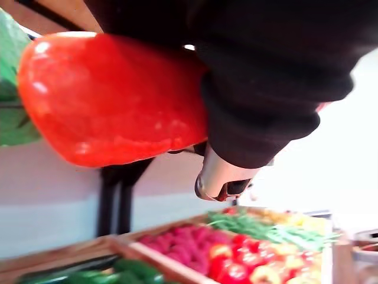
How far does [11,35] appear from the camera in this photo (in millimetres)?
78

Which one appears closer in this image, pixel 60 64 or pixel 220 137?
pixel 60 64

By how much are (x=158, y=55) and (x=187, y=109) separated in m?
0.025

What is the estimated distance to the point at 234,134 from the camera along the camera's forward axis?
0.246 feet

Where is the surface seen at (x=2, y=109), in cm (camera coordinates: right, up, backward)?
(-7.1, 1.4, -6.5)

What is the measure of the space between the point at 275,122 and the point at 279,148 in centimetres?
2.2

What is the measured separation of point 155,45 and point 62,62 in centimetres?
3.6

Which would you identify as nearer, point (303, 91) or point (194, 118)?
point (303, 91)

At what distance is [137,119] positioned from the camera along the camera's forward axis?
0.225ft

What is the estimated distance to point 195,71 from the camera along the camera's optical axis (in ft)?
0.271

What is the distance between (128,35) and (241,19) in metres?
0.051

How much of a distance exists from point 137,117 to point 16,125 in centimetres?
5.0

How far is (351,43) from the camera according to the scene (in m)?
0.044

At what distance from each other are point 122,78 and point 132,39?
19 mm

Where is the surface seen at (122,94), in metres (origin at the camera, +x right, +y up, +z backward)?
(-0.026, 0.020, -0.066)

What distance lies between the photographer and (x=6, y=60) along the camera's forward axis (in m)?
0.069

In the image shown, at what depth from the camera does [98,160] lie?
64 millimetres

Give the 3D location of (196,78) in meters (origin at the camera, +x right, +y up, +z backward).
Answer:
(0.001, 0.032, -0.083)

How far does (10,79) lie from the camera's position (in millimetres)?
66

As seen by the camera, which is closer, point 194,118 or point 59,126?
point 59,126

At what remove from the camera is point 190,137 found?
8.5 centimetres
